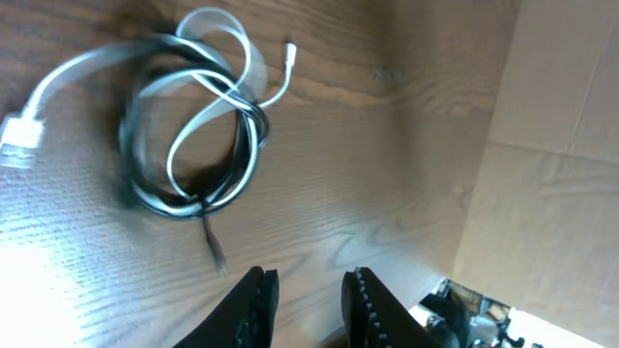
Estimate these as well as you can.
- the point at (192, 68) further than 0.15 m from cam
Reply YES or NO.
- YES
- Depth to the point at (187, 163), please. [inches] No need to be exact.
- 10 in
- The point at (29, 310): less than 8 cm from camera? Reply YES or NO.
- NO
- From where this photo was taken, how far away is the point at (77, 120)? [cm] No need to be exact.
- 19 cm
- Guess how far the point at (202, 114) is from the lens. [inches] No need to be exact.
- 10 in
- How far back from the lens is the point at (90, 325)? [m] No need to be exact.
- 0.22 m
